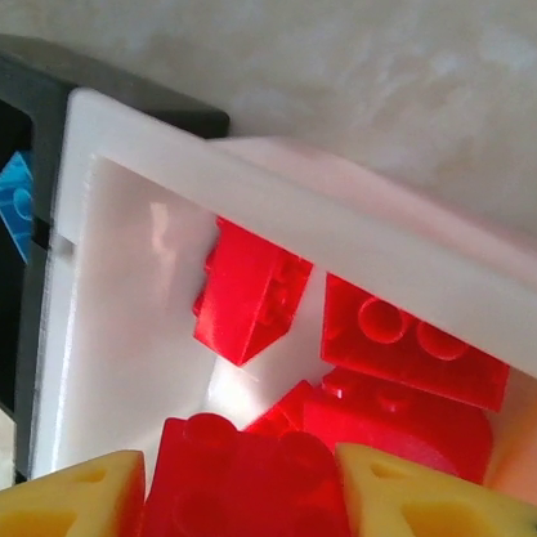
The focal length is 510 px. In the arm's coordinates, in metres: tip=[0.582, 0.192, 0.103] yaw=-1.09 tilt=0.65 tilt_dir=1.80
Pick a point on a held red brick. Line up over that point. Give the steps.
Held red brick: pixel (245, 514)
Spot straight below the gripper: (346, 372)
Error right in the image ≈ 0.012 m (as if seen from straight overhead; perspective puts the point's pixel left of the landing spot)
Error up in the image ≈ 0.005 m (as if seen from straight overhead; perspective puts the point's pixel below the landing spot)
Image right, in the arm's axes = (cos(yaw), sin(yaw)) = (cos(-1.09), sin(-1.09)) = (0.462, -0.887)
Image up, in the arm's axes = (-sin(yaw), cos(yaw)) = (0.887, 0.462)
Move = error right × image right + error up × image up = 0.012 × (0.462, -0.887) + 0.005 × (0.887, 0.462) = (0.010, -0.008) m
New position = tip + move = (0.582, 0.192) + (0.010, -0.008) = (0.592, 0.184) m
Distance to move = √(0.010² + (-0.008)²) = 0.013 m
Lined up before the move (within 0.02 m)? 0.013 < 0.02, so yes
